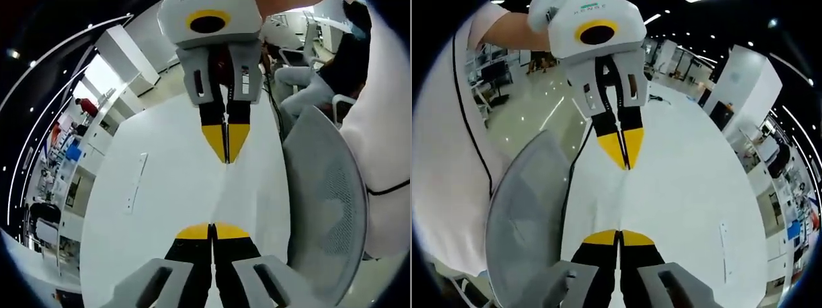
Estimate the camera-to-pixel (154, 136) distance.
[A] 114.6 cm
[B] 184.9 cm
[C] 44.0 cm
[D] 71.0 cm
[D]
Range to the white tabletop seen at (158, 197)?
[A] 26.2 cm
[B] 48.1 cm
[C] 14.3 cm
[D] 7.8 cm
[B]
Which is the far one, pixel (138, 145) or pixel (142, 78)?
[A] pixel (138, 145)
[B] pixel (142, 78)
[B]
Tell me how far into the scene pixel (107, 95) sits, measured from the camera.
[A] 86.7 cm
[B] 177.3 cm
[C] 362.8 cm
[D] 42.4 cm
[C]
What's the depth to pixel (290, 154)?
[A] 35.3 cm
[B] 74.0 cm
[A]
